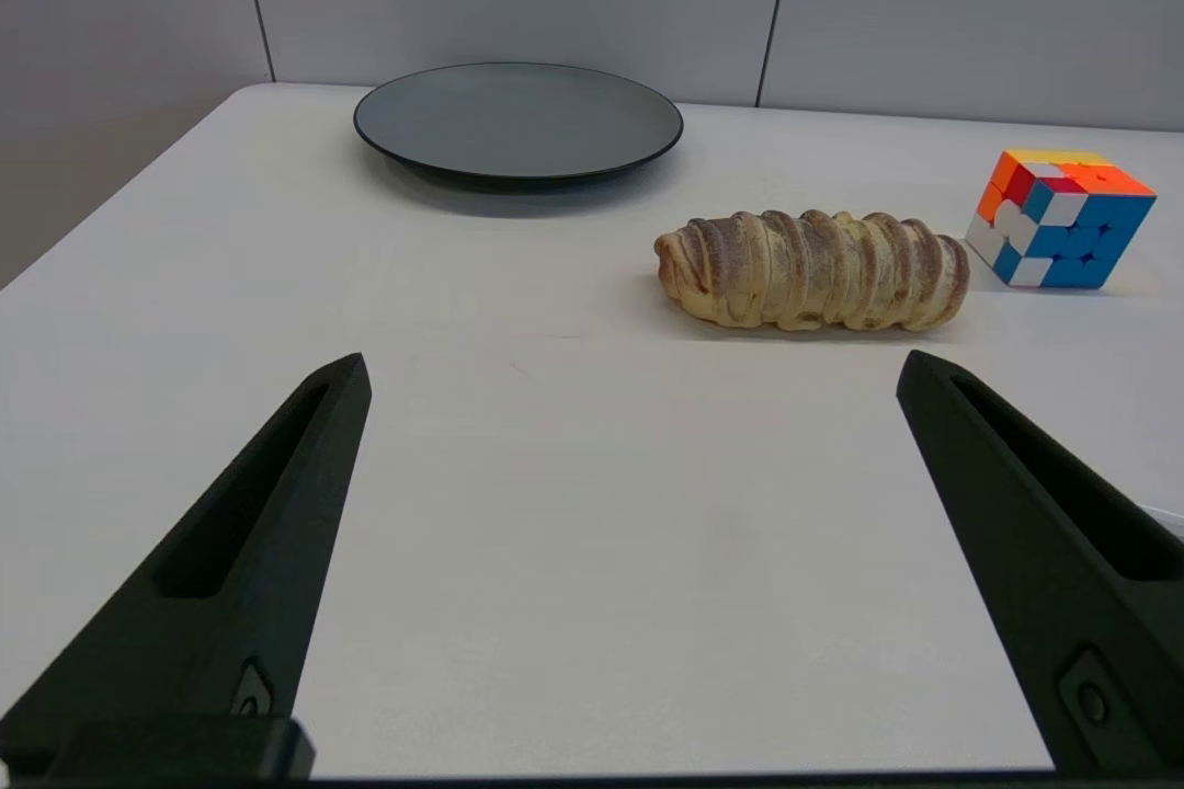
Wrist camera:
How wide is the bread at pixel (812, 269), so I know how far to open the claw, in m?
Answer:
0.057 m.
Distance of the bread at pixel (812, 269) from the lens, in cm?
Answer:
32.3 cm.
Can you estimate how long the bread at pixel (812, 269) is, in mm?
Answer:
145 mm.
